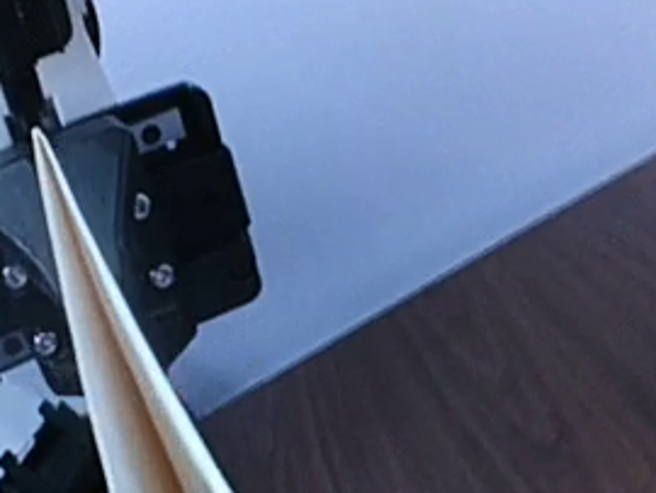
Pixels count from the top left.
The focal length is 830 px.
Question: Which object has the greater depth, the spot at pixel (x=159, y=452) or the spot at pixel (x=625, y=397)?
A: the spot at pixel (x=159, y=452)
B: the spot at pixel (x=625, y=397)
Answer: B

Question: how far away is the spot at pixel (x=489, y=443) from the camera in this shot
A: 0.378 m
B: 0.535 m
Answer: B

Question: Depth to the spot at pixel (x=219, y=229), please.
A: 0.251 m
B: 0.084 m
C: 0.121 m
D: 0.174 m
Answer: A

